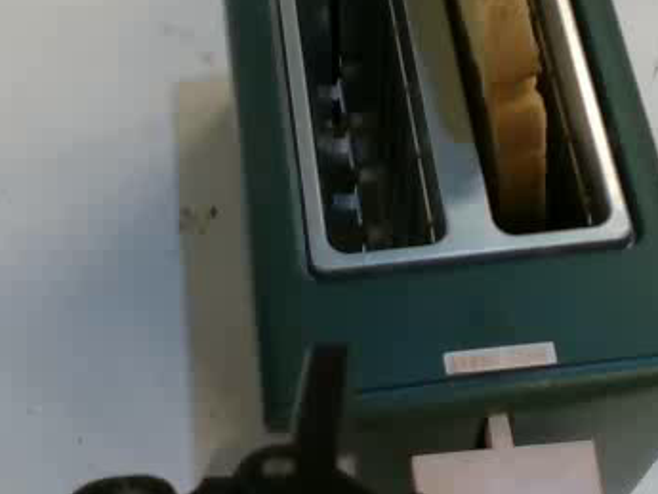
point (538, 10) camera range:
359 millimeters
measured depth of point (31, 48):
544 millimeters
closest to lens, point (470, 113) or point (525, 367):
Point (525, 367)
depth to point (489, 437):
317 millimeters
